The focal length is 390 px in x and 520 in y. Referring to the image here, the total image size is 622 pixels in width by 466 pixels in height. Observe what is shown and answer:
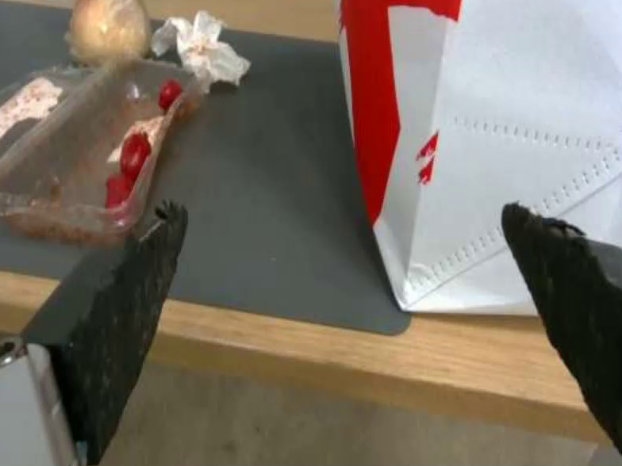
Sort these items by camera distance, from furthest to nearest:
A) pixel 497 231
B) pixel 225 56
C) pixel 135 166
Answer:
pixel 225 56
pixel 135 166
pixel 497 231

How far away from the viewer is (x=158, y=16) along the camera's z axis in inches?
23.17

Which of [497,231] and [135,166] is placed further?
[135,166]

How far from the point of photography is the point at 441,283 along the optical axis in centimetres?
23.8

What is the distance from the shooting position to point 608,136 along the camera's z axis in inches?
7.42

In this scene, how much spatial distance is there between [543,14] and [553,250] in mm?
110

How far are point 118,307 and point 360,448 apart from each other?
1.033 metres

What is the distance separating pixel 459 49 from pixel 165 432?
1.050m

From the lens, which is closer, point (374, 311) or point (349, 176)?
point (374, 311)

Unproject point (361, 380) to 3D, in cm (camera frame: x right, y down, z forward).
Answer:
(3.0, 6.6, 23.1)

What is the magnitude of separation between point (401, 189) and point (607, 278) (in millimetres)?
142

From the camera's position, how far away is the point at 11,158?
0.897ft

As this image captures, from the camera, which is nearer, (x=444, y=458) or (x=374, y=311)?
(x=374, y=311)

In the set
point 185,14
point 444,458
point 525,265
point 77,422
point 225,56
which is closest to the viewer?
point 77,422

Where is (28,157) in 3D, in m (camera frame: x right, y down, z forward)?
(-0.209, -0.042, 0.287)

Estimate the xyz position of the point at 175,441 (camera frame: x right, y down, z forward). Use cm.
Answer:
(-34.4, 39.9, 100.1)

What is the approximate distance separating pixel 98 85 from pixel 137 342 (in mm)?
335

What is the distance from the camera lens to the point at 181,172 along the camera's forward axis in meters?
0.338

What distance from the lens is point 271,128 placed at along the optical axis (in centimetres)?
39.9

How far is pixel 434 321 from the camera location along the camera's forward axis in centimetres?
24.9

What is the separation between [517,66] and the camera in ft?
0.593

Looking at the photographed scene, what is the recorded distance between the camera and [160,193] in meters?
0.317

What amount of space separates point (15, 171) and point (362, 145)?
244 millimetres
